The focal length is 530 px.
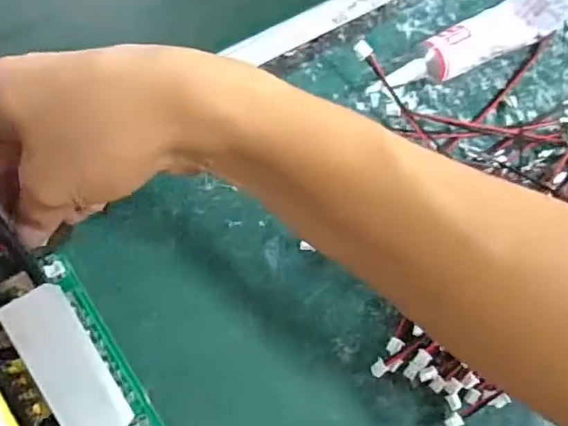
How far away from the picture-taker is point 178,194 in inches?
11.43

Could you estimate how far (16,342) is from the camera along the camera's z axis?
0.714 feet

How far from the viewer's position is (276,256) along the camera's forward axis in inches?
11.61

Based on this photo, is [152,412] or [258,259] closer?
[152,412]

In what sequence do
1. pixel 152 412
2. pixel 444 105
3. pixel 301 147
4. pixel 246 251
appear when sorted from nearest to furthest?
pixel 301 147
pixel 152 412
pixel 246 251
pixel 444 105

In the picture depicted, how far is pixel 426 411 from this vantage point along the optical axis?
0.29 metres

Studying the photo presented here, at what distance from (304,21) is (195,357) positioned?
0.669 ft

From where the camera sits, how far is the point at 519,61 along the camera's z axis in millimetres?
337

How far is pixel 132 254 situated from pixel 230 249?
0.05 metres

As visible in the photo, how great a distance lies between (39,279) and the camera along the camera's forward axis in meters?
0.26

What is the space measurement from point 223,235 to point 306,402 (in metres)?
0.10

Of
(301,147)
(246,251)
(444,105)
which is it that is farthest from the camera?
(444,105)

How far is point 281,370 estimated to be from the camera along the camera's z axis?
0.28 m

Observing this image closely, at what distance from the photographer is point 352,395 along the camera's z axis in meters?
0.29

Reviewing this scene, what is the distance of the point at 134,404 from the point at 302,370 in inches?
3.55

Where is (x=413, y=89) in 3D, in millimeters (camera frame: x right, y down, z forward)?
(76, -73, 326)

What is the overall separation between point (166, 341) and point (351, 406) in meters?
0.11

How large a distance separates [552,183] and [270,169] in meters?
0.19

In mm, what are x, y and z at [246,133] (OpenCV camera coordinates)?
(-13, -26, 181)

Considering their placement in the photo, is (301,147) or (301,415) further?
(301,415)

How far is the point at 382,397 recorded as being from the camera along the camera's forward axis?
28.8 centimetres

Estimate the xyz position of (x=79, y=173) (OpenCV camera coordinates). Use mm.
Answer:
(-74, -14, 193)

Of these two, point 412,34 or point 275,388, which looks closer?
point 275,388
